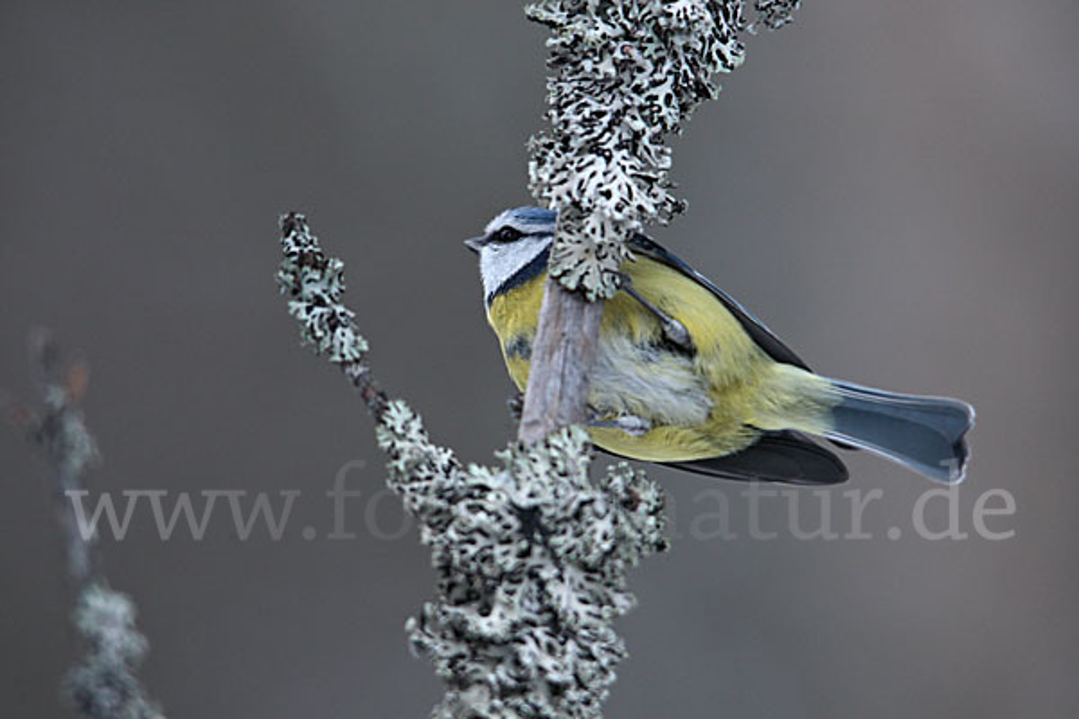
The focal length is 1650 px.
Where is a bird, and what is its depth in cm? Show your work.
Location: (707, 372)
Endpoints: (466, 243), (959, 480)
Span in pixels = √((959 − 466)² + (480 − 243)²) = 547 px
Real span ≈ 11.2 cm
Depth = focal length × real span ÷ span in pixels = 1650 × 11.2 ÷ 547 = 33.8 cm
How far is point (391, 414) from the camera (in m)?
0.248
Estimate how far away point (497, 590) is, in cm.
24.0
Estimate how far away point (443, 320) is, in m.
0.456
